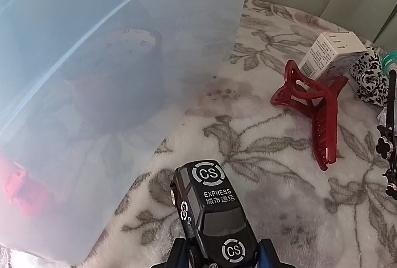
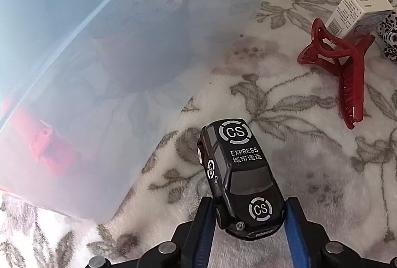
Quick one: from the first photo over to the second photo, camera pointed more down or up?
Down

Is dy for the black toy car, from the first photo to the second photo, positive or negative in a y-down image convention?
Negative

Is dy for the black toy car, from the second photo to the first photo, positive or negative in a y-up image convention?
Negative

